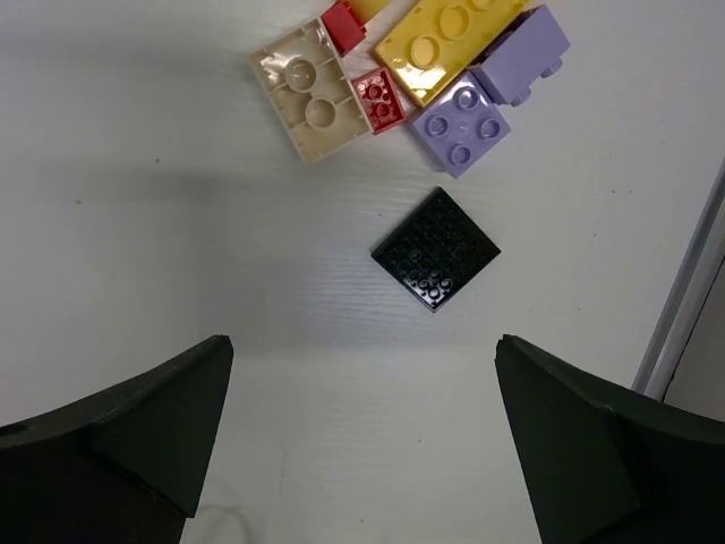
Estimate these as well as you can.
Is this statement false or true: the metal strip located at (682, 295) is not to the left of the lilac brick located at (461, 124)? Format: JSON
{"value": "true"}
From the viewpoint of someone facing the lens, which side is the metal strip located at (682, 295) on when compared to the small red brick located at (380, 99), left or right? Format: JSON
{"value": "left"}
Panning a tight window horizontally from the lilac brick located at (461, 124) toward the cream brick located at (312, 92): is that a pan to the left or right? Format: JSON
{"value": "left"}
